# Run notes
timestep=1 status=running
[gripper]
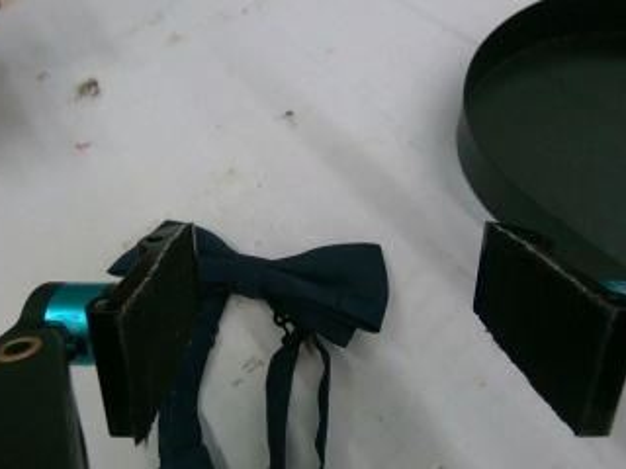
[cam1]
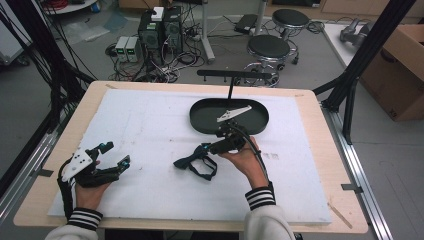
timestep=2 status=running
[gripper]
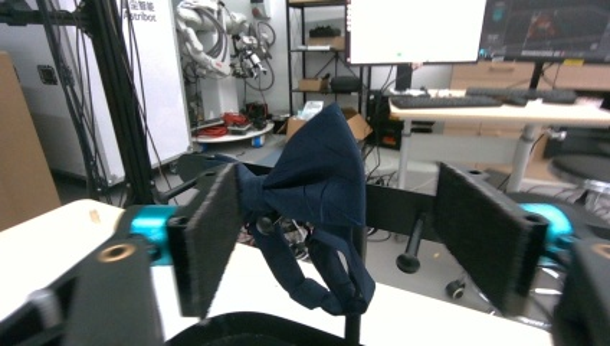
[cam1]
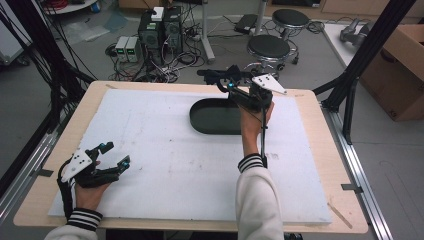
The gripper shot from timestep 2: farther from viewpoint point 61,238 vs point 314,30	point 314,30
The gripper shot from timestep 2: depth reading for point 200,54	254.2 centimeters
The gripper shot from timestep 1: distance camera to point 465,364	17.3 centimeters
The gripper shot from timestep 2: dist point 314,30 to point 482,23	184.1 centimeters
